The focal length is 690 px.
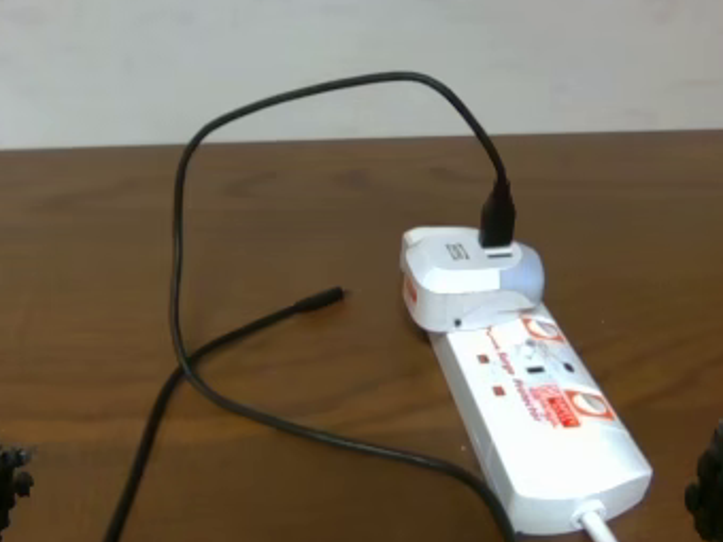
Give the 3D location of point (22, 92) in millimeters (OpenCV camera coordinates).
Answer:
(-269, -142, 531)

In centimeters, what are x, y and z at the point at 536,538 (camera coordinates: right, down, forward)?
(6.8, 10.4, 27.5)

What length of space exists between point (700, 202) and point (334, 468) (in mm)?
363

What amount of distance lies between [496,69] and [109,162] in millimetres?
333

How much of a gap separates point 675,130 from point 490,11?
210 mm

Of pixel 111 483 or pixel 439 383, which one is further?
pixel 439 383

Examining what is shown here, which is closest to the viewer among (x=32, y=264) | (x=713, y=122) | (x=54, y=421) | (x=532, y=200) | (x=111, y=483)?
(x=111, y=483)

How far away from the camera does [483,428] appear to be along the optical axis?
11.87 inches

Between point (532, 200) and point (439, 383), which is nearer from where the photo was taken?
point (439, 383)

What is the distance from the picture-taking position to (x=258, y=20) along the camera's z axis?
53.0 centimetres

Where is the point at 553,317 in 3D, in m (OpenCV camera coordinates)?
(0.109, 0.026, 0.396)

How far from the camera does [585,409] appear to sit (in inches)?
11.91

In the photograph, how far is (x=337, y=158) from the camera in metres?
0.571

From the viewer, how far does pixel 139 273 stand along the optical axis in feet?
1.400

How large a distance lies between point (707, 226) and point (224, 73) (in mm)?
379

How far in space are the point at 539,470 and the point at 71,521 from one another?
189 millimetres

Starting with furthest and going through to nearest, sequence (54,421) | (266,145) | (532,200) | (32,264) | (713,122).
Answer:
(713,122) > (266,145) > (532,200) > (32,264) > (54,421)

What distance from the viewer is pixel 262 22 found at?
1.743ft

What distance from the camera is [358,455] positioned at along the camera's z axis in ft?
1.016

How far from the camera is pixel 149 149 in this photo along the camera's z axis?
1.879 ft

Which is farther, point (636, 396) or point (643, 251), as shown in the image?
point (643, 251)

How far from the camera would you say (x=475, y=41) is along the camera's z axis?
56.8 centimetres

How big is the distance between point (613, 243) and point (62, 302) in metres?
0.351
